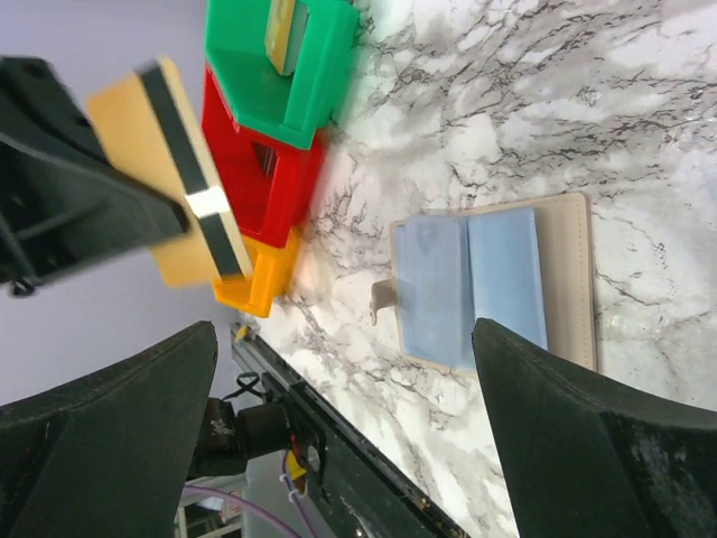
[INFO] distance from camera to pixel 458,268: 26 cm
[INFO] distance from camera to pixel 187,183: 17 cm
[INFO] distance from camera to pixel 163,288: 75 cm
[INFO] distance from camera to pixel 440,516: 34 cm
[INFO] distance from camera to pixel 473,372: 28 cm
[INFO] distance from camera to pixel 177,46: 69 cm
